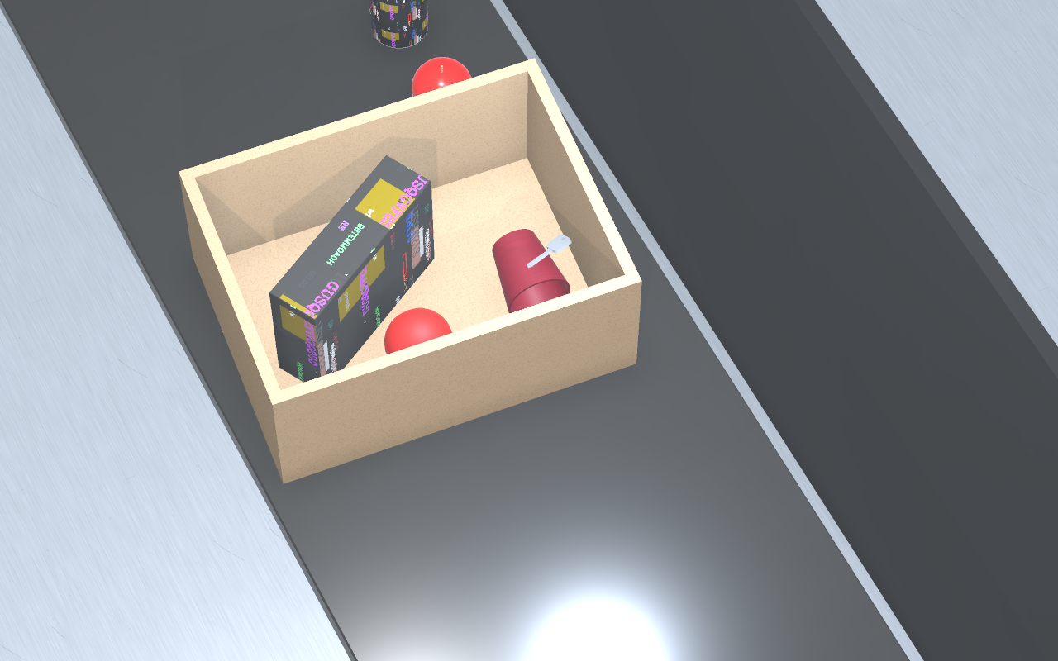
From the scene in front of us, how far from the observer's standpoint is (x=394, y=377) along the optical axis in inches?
125.40

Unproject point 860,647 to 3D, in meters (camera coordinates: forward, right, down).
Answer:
(3.192, 0.338, 0.323)

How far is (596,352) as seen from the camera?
10.842 feet

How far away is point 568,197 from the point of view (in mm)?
3356

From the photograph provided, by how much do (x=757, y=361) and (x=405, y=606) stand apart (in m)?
0.928

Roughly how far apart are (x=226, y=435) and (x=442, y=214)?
711 millimetres

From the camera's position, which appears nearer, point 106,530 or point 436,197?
point 436,197

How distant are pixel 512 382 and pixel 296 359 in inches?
9.04

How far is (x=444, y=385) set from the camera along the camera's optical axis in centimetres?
323.9

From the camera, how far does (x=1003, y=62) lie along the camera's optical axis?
4346 millimetres

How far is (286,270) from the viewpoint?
3.414m

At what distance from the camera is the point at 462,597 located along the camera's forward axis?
321.9cm

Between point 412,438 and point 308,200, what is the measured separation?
29.2 centimetres

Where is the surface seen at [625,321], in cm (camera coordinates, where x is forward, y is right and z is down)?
(327.3, 10.0, -0.9)

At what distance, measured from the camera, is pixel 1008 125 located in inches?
169.01

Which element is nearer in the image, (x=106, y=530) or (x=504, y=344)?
(x=504, y=344)

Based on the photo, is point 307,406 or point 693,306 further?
point 693,306
